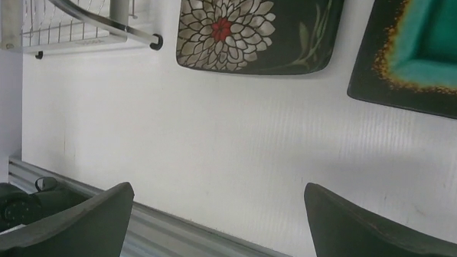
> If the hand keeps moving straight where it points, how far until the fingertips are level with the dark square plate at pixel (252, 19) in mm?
247 millimetres
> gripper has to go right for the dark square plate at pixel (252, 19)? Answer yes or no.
Yes
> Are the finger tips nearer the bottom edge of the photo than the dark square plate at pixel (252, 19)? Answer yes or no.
Yes
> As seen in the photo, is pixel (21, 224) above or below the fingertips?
Below
